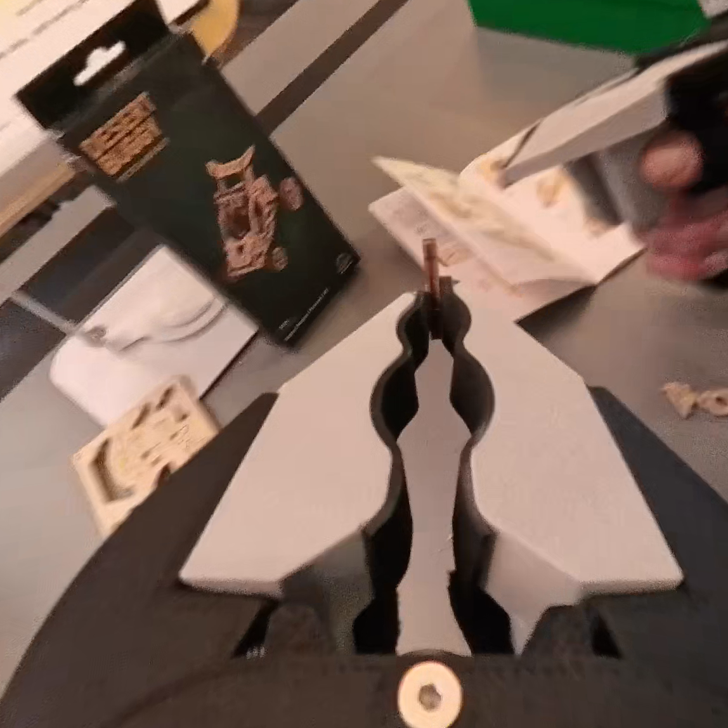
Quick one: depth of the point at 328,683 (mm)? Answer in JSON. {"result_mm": 52}
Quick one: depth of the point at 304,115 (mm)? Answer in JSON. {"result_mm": 557}
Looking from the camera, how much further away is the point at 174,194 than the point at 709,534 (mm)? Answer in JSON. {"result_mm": 246}
